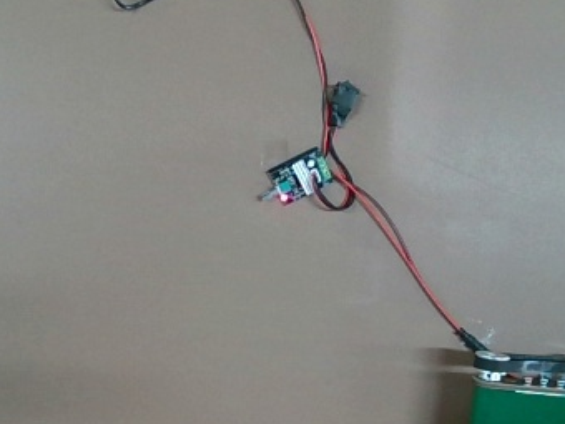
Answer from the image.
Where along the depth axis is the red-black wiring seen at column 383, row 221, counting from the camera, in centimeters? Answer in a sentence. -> Looking through the camera, the red-black wiring seen at column 383, row 221 is about 59.7 cm away.
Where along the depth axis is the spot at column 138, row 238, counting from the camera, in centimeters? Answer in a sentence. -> Looking through the camera, the spot at column 138, row 238 is about 57.5 cm away.
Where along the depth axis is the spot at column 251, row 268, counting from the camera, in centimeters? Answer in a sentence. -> Looking through the camera, the spot at column 251, row 268 is about 58.5 cm away.
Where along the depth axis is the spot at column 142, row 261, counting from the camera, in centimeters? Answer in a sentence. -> Looking through the camera, the spot at column 142, row 261 is about 57.6 cm away.
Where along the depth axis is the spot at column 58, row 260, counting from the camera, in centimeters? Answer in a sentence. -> Looking through the camera, the spot at column 58, row 260 is about 56.8 cm away.
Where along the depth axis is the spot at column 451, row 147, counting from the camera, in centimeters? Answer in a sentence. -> Looking through the camera, the spot at column 451, row 147 is about 60.3 cm away.
